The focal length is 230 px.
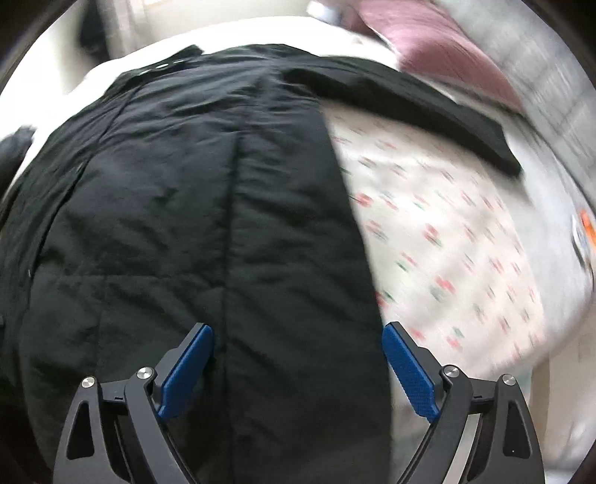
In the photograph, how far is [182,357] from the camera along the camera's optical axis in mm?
82

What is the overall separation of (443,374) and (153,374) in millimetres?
109

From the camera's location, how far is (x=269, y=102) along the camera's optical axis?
0.20 meters

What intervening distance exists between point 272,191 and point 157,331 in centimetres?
11.9

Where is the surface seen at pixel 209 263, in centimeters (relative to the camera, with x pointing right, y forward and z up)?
(-5.3, 13.3, -0.3)

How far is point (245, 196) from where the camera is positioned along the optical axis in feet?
0.50

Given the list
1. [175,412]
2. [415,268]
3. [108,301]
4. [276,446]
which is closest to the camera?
[175,412]

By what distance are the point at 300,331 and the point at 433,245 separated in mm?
130

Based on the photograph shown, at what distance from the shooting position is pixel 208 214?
0.15 m

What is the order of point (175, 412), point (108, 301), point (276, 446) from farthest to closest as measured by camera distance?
1. point (108, 301)
2. point (276, 446)
3. point (175, 412)

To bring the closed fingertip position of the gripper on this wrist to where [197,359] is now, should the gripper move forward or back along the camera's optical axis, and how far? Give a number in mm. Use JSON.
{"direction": "back", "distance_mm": 36}

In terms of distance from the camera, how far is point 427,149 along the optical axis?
0.21 m

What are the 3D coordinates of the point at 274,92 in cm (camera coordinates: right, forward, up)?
(-2.5, 20.6, 18.2)

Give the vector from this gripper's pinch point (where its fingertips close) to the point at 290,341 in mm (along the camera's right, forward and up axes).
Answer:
(-5, -13, -8)

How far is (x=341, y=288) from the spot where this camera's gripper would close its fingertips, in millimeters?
31

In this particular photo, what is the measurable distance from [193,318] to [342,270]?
93 millimetres

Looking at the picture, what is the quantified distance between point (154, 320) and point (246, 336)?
0.196 feet

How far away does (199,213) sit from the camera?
147 mm

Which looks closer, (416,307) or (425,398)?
(425,398)

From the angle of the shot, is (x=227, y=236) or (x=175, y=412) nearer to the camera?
(x=175, y=412)

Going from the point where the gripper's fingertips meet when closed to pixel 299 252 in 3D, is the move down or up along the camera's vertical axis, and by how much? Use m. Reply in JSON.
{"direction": "up", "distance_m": 0.040}

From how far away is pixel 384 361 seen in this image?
0.11m

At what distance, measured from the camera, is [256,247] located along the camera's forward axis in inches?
5.44

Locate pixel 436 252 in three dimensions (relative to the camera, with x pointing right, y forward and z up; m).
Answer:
(0.112, 0.163, 0.004)

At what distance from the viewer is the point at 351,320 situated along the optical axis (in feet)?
0.41

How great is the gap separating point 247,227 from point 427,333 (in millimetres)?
143
